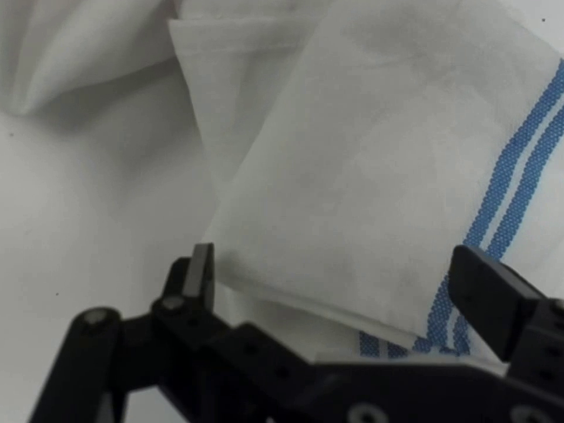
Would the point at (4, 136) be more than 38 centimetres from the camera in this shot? no
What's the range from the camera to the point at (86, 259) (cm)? The point at (86, 259) sits about 25.0 centimetres away.
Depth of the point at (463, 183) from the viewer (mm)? About 201 millimetres from the camera.
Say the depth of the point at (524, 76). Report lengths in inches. Close to 7.8 inches.
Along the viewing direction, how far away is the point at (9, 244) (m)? The point at (9, 244) sits about 0.242 metres away.
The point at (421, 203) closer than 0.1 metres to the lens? no
